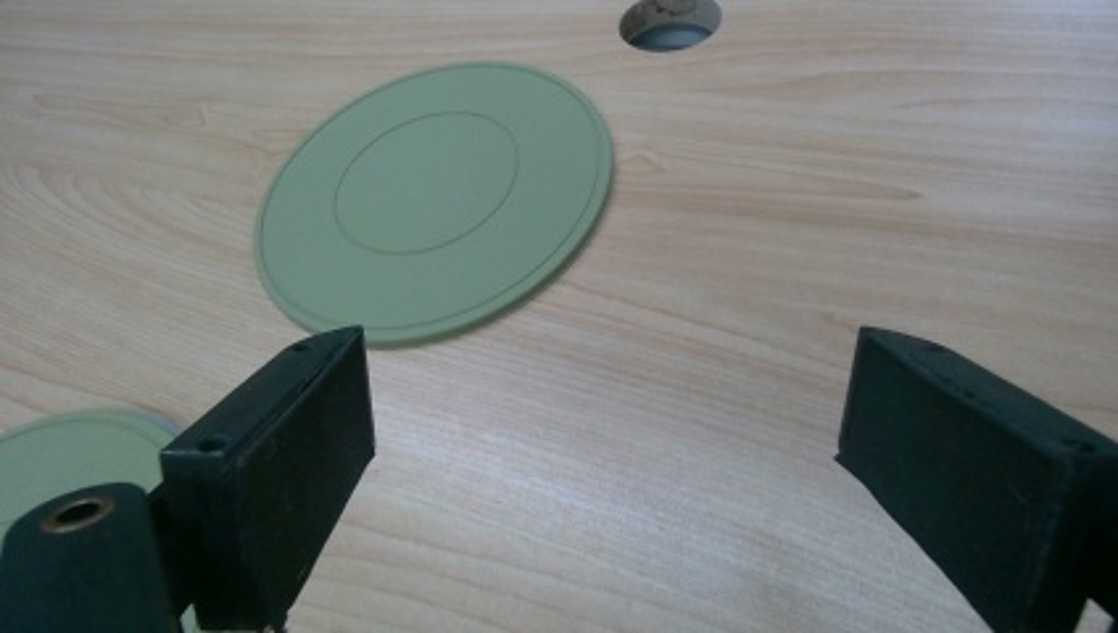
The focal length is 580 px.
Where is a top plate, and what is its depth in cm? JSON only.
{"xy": [436, 201], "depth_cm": 24.6}
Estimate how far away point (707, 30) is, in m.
0.30
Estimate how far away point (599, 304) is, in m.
0.20
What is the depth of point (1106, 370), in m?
0.16
